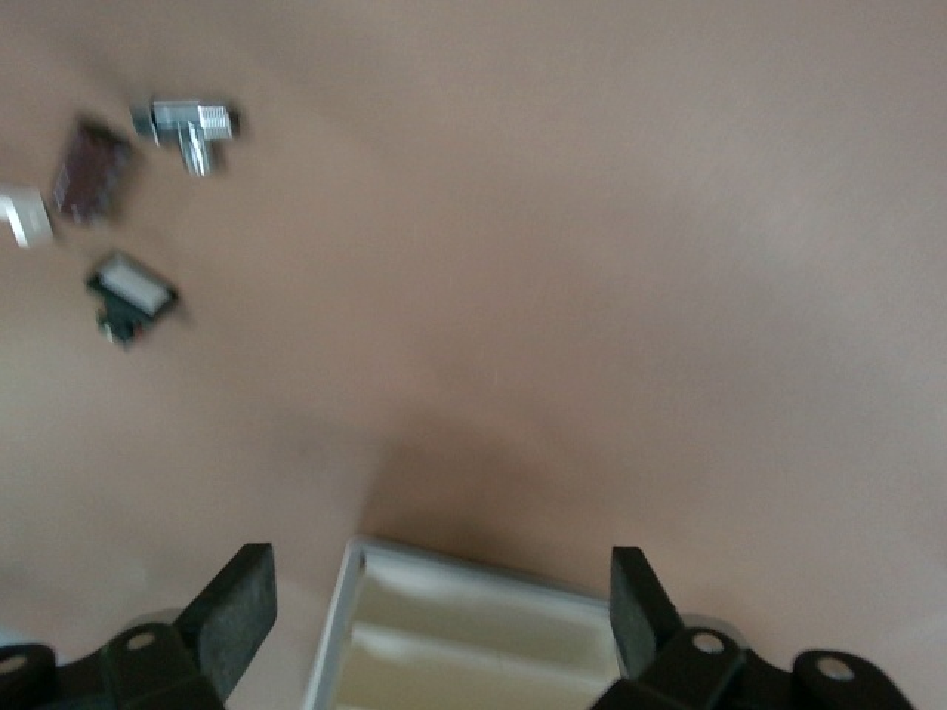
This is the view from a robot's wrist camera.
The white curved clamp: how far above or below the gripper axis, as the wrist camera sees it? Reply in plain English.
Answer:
Shift 5.8 inches up to line up.
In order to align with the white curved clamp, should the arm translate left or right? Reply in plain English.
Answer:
Left for the white curved clamp.
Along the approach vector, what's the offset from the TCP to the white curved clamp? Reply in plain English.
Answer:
Close to 8.8 inches.
